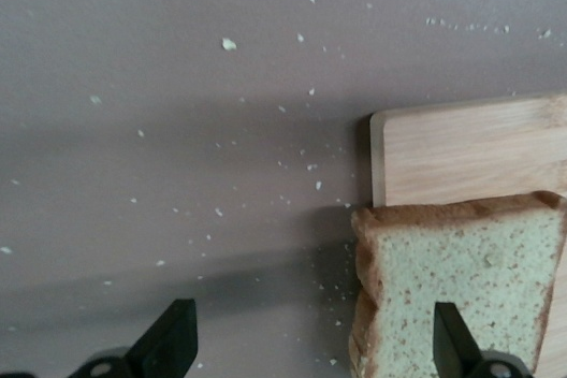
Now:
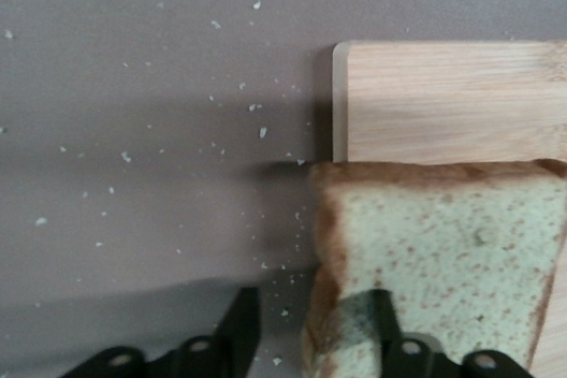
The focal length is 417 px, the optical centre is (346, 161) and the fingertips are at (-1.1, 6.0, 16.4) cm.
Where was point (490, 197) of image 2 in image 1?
[494, 228]
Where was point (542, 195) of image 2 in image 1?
[538, 224]
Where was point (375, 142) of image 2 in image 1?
[407, 189]
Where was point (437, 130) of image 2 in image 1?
[455, 176]
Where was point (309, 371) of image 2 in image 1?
[356, 370]
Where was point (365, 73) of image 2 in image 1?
[397, 139]
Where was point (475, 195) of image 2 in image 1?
[482, 229]
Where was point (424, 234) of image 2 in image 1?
[443, 262]
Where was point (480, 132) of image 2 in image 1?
[490, 174]
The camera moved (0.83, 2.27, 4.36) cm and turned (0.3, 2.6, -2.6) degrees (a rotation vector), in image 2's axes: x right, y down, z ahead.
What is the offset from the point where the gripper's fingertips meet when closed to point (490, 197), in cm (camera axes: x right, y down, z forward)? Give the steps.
In image 1: (494, 228)
Lens distortion: small
With the camera's turn undone = (494, 228) rotated by (-0.3, -2.6, 2.6) degrees = (470, 235)
Shift in y = 235 - 197 = 38 px
Pixels from centre = 235 - 161 = 74 px
Depth = (focal length * move down - pixels from centre * move ahead) / shift = (417 * 2.27 - 74 * 4.36) / 38 = (946.59 - 322.64) / 38 = 623.95 / 38 = 16.4 cm
Right of the camera = (x - centre x) * depth / focal length = (490 - 346) * 16.4 / 417 = 5.7 cm
Down from the camera = (y - centre y) * depth / focal length = (197 - 161) * 16.4 / 417 = 1.4 cm
Offset = (right, down, depth) - fingertips = (5.7, 1.4, 16.4) - (-1.1, 6.0, 16.4) = (6.8, -4.6, 0.0) cm
Would the fingertips close on that exact spot? no
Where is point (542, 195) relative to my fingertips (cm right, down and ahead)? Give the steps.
In image 1: (538, 224)
Lens distortion: small
With the camera's turn undone = (538, 224) rotated by (-0.3, -2.6, 2.6) degrees = (513, 233)
Shift in y = 233 - 195 = 38 px
Pixels from centre = 233 - 161 = 72 px
Depth = (focal length * move down - pixels from centre * move ahead) / shift = (417 * 2.27 - 72 * 4.36) / 38 = (946.59 - 313.92) / 38 = 632.67 / 38 = 16.6 cm
Right of the camera = (x - centre x) * depth / focal length = (542 - 346) * 16.6 / 417 = 7.8 cm
Down from the camera = (y - centre y) * depth / focal length = (195 - 161) * 16.6 / 417 = 1.4 cm
Offset = (right, down, depth) - fingertips = (7.8, 1.4, 16.6) - (-1.1, 6.0, 16.4) = (8.9, -4.6, 0.2) cm
Would the fingertips close on that exact spot? no
